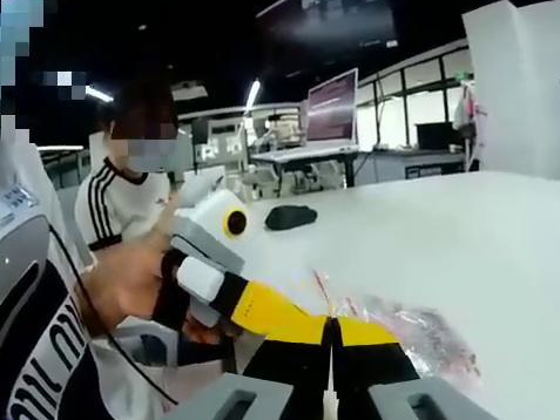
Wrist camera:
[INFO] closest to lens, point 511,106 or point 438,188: point 438,188
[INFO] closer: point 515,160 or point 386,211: point 386,211
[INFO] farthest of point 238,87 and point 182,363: point 238,87
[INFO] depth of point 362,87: 4.82 m
